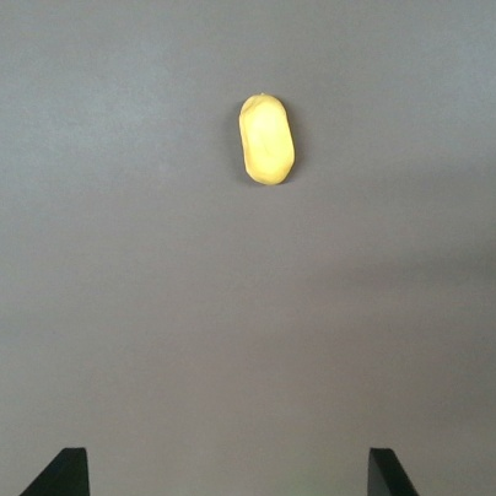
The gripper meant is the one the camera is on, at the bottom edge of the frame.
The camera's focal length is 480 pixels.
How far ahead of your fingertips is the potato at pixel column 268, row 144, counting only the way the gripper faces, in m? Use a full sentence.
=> Depth-wise, along the approach, the potato at pixel column 268, row 144 lies in front of the fingers by 0.339 m.
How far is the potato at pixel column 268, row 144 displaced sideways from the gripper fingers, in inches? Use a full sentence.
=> With respect to the gripper tips, the lateral displacement of the potato at pixel column 268, row 144 is 0.7 in right.
